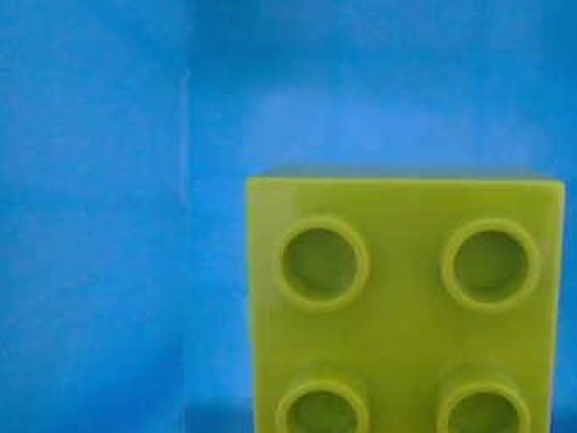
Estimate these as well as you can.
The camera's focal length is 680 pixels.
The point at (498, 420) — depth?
approximately 64 millimetres

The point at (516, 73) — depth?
approximately 189 millimetres

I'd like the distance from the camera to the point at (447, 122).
approximately 191 millimetres

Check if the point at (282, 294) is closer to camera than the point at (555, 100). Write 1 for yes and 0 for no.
1

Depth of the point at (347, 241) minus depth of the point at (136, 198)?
approximately -94 millimetres

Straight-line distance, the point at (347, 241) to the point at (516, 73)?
approximately 147 millimetres

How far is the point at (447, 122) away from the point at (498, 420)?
approximately 138 millimetres

